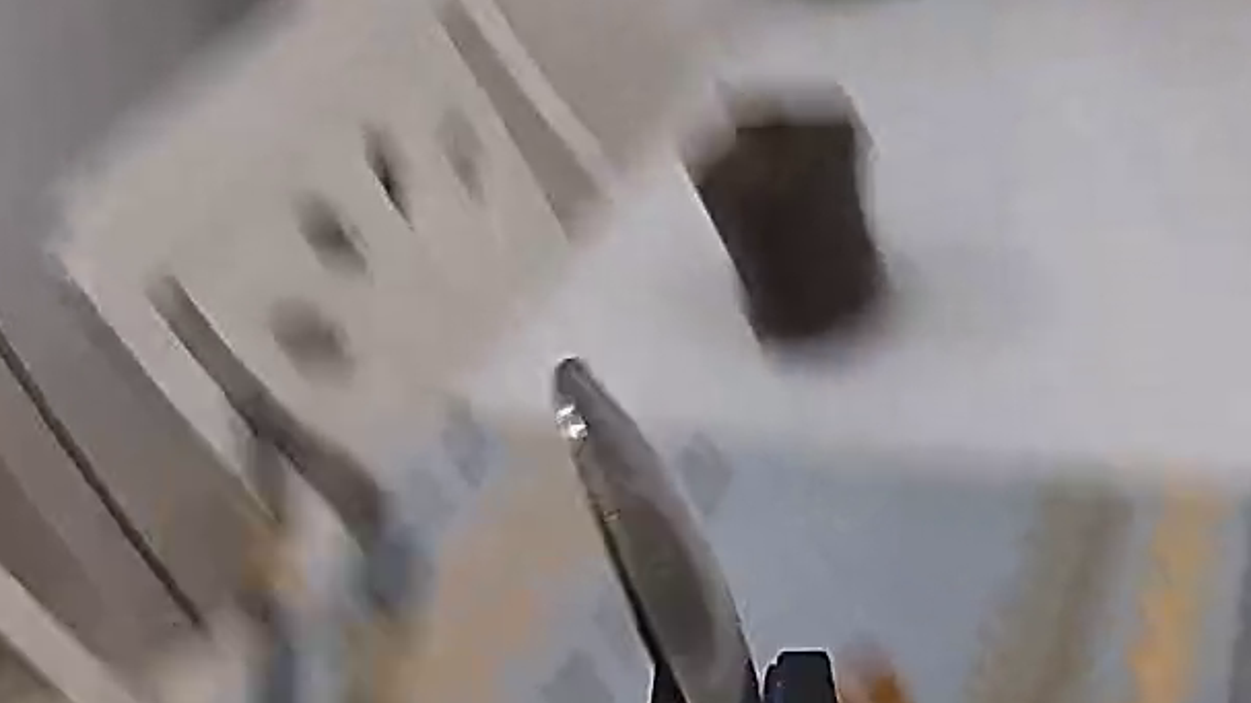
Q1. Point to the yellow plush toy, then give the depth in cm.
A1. I'd need a view that shows the yellow plush toy, and this one doesn't.

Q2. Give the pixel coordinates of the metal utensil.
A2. x=656, y=534

